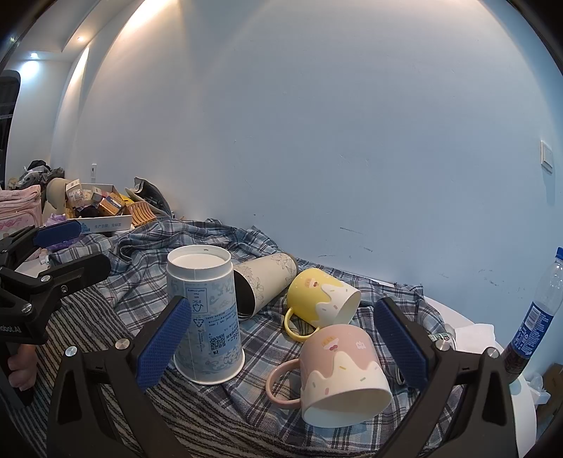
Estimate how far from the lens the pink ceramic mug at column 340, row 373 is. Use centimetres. 14.6
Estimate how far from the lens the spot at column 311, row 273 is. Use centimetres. 32.4
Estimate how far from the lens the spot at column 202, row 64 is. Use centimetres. 56.0
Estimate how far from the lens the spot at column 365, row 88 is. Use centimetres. 43.4
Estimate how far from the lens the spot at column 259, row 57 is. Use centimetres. 49.8
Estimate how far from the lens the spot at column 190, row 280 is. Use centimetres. 16.2
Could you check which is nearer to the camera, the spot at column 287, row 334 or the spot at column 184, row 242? spot at column 287, row 334
